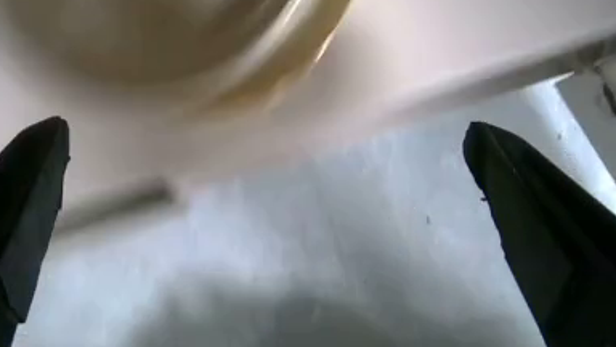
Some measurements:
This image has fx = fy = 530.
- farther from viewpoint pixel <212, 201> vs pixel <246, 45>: pixel <212, 201>
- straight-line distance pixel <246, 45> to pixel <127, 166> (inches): 4
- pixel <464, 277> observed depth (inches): 25
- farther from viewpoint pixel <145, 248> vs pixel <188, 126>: pixel <145, 248>
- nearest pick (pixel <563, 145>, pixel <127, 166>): pixel <127, 166>
